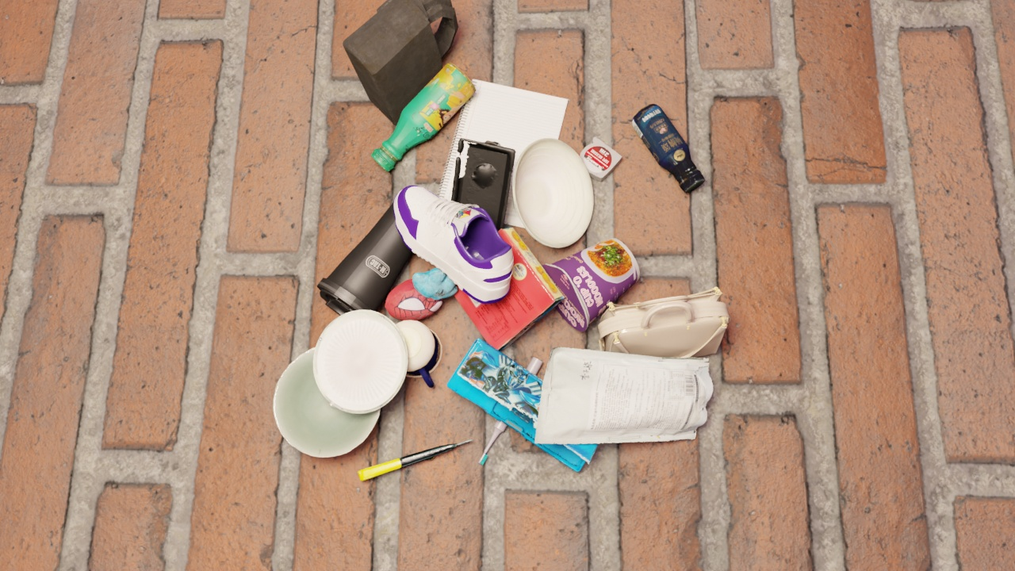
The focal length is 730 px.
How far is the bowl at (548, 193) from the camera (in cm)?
118.9
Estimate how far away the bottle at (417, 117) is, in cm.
124.8
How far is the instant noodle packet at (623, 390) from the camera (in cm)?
107.9
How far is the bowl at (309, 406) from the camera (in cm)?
114.9
